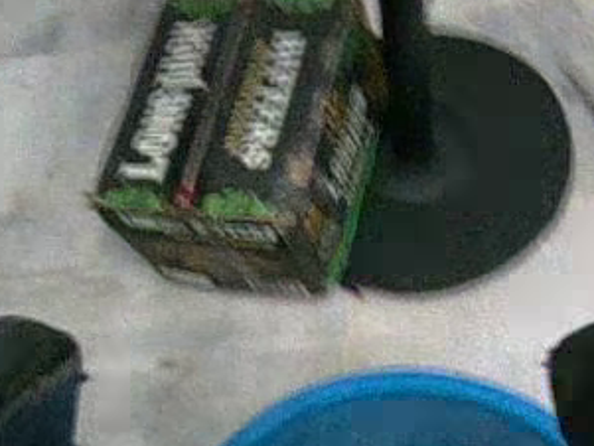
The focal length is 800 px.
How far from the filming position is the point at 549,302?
69.9 cm

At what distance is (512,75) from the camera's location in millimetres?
794

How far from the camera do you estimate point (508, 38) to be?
83.4 cm

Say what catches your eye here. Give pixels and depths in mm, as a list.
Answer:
- green carton (239, 141): 649 mm

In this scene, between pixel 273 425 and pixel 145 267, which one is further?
pixel 145 267

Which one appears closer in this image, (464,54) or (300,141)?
(300,141)

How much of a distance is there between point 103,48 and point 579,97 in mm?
513

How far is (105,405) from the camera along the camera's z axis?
0.729 metres

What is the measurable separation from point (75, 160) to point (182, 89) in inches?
8.80

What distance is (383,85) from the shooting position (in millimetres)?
745

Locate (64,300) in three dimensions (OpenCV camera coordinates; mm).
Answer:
(-233, 79, 789)

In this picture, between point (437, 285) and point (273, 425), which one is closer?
point (273, 425)

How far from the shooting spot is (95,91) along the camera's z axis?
2.954 feet

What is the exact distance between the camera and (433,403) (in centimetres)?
45.5

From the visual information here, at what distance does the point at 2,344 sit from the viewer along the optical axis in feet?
0.280

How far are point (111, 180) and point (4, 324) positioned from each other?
0.598 m

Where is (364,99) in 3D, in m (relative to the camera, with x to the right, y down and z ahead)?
(0.058, -0.106, 0.716)

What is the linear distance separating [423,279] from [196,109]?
9.68 inches
